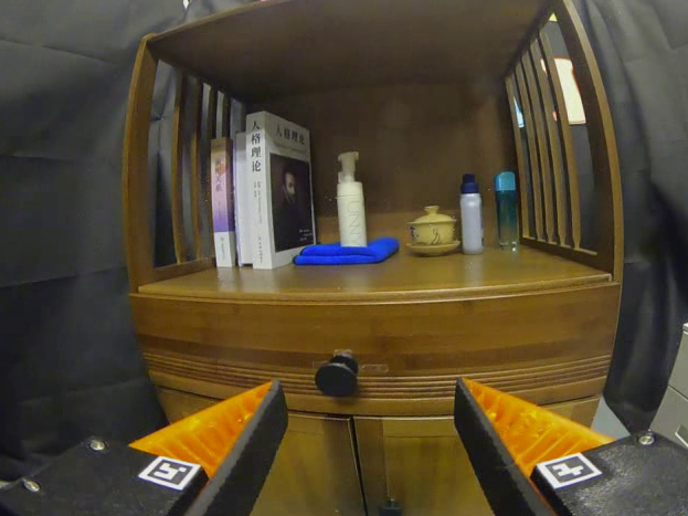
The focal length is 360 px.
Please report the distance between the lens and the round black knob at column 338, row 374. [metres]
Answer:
around 0.301 m
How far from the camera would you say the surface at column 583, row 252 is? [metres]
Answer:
around 0.351 m
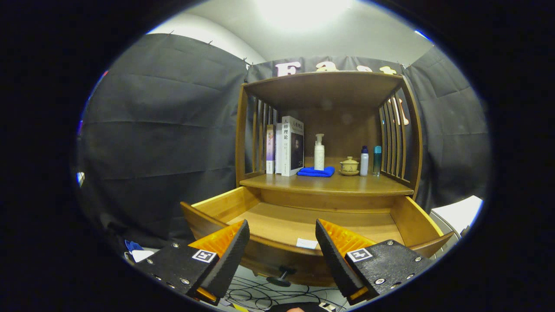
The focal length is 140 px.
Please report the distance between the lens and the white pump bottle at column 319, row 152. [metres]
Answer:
around 0.587 m
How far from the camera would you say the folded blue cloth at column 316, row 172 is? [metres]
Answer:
around 0.548 m
